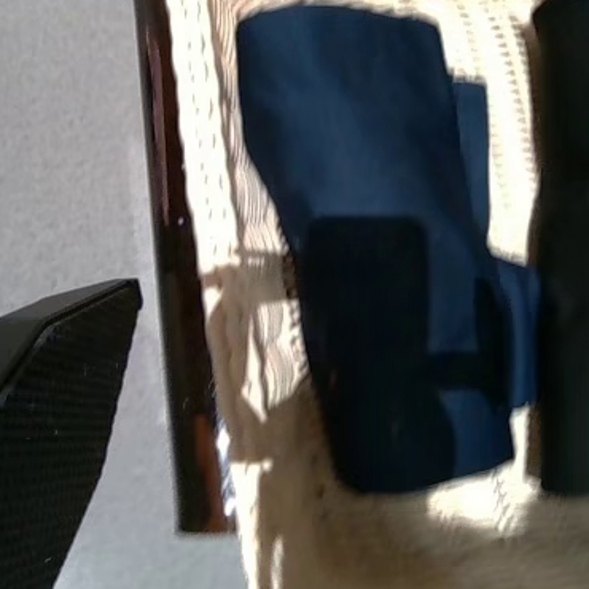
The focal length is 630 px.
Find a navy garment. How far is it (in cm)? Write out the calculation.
Position in the image: (370, 268)
Edge pixels: (334, 6), (464, 476)
Apparent size = sqrt((464 - 334)**2 + (476 - 6)**2) = 488 px
Actual size ~ 20.2 cm
Distance from the camera = focal length * actual size / apparent size = 630 * 20.2 / 488 = 26.1 cm
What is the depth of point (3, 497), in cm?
7.3
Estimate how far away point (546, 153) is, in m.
0.312
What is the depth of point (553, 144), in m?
0.307
